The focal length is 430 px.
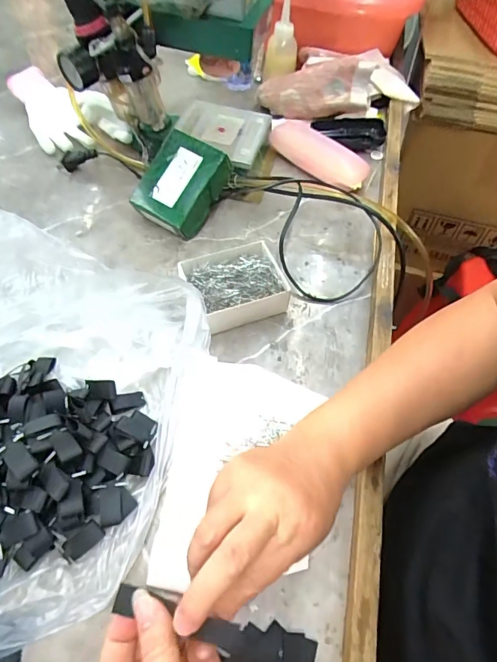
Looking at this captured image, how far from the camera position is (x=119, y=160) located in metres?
0.582

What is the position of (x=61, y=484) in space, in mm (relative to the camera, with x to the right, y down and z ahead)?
(-140, 115, 322)

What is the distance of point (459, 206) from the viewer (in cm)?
80.6

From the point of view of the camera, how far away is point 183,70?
702mm

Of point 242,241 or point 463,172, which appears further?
point 463,172

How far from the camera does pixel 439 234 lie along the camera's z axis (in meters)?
0.865

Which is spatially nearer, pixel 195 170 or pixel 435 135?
pixel 195 170

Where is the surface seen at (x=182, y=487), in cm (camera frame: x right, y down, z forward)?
(-5.6, 13.2, 36.3)

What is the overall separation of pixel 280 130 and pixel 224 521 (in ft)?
1.753

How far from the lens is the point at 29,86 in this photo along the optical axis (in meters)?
0.632

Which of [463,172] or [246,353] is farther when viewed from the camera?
[463,172]

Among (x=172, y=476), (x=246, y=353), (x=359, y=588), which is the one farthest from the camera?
(x=246, y=353)

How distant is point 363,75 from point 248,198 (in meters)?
0.257

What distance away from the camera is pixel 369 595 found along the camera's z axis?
1.013ft

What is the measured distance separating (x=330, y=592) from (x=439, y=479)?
0.131m

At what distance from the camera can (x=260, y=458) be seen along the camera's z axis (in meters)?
0.276

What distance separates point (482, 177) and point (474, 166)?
30 millimetres

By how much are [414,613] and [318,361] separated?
0.225 metres

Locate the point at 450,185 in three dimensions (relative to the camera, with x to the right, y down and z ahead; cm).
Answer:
(36.3, -26.3, 77.2)

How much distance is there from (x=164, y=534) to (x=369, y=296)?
12.91 inches

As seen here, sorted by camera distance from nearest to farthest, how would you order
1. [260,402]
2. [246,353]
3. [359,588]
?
1. [359,588]
2. [260,402]
3. [246,353]

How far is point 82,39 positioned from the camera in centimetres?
45.9

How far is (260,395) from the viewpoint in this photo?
0.412m
